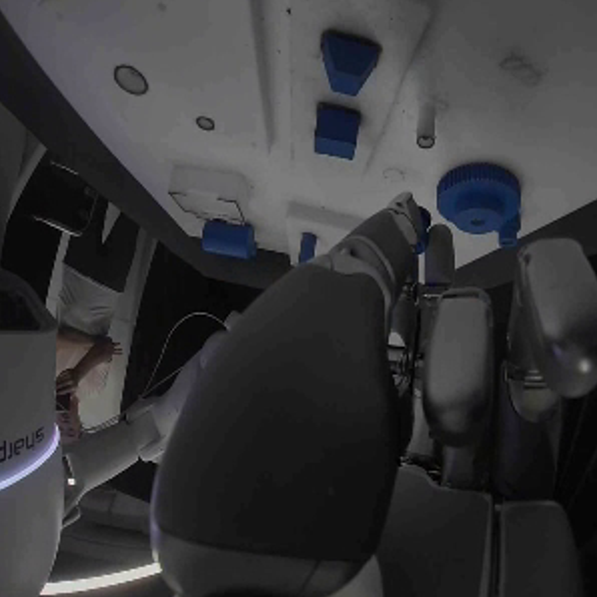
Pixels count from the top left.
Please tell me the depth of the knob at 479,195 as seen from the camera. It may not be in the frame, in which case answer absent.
14.5 cm

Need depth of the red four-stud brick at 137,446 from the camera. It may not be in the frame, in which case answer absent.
absent

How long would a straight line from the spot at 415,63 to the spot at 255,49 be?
7.1 cm

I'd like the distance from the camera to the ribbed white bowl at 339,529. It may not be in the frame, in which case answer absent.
absent

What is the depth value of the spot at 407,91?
11.1 cm

